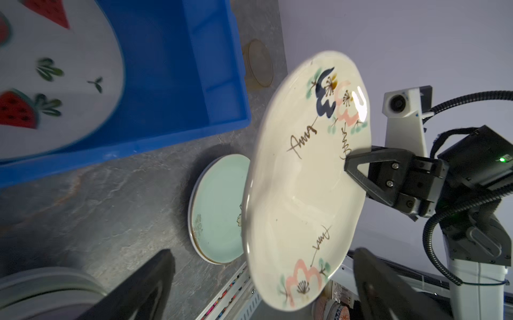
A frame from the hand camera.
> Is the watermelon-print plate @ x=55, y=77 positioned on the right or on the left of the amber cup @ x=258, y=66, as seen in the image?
left
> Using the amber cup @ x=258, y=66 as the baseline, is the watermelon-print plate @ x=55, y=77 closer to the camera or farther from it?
closer
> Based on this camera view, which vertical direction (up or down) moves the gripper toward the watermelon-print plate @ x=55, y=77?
up
